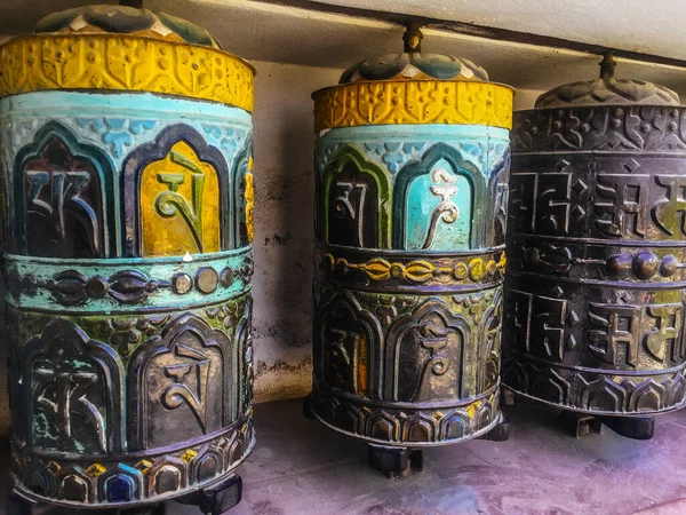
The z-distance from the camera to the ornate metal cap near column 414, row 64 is 118.8 centimeters.
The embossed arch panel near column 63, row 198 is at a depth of 100.8 centimeters.
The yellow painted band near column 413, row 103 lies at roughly 116.0 centimeters from the camera.
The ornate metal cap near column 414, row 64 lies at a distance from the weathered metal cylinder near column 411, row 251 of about 24.4 centimeters.
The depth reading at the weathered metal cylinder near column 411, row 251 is 118.0 centimeters.
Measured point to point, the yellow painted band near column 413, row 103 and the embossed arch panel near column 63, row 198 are 44.7 centimeters apart.
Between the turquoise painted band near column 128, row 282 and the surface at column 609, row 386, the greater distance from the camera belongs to the surface at column 609, row 386.
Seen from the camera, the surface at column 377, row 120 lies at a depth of 117.3 centimeters.
